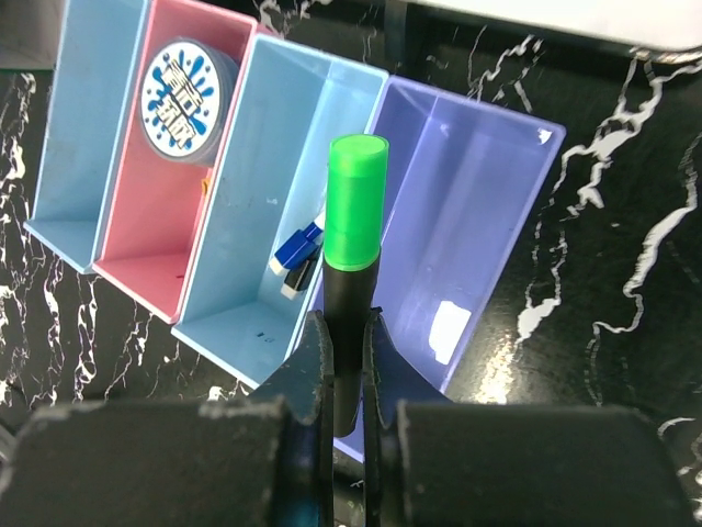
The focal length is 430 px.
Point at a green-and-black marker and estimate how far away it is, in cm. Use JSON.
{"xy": [357, 156], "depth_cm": 10.6}
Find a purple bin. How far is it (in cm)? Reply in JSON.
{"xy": [472, 161], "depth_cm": 23.5}
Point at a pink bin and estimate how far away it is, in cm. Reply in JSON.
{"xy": [159, 202], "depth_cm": 28.8}
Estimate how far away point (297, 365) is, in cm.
9.8
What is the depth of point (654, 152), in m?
0.20
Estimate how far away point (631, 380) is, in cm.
21.9
